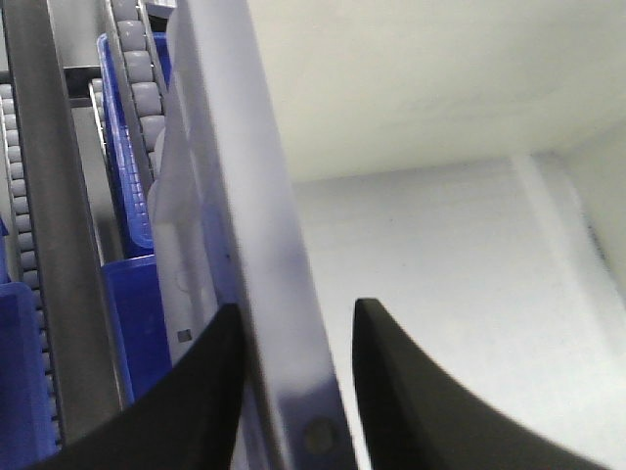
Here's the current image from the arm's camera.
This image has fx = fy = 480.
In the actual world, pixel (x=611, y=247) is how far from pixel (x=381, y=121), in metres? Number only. 0.254
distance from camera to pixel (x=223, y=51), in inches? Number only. 4.6
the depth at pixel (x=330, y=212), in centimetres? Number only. 35.0
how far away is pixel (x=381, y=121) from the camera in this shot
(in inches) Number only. 11.6
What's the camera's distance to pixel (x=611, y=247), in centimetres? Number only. 40.7
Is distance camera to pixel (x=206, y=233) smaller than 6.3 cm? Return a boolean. False
